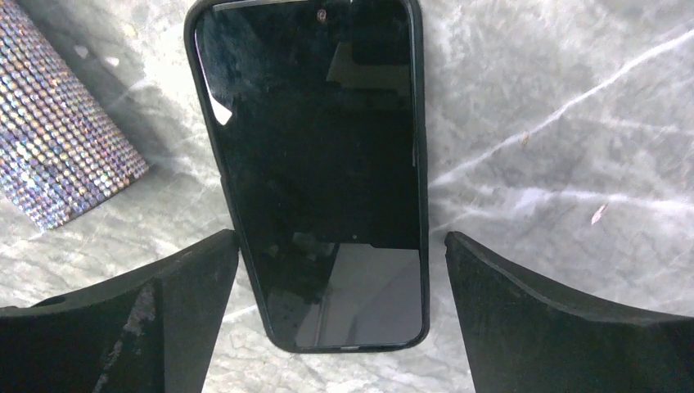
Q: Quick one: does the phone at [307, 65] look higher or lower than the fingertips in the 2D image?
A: higher
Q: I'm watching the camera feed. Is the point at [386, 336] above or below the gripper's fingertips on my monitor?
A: below
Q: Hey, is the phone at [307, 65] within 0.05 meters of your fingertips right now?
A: no
